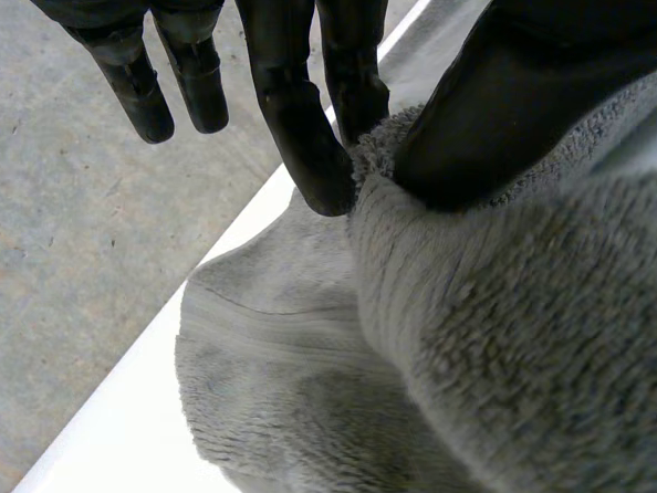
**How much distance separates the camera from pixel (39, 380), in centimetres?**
51.3 centimetres

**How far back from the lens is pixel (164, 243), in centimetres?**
58.4 centimetres

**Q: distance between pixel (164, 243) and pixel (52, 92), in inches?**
8.7 inches

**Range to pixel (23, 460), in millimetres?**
503 millimetres

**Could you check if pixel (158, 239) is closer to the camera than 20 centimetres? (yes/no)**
no

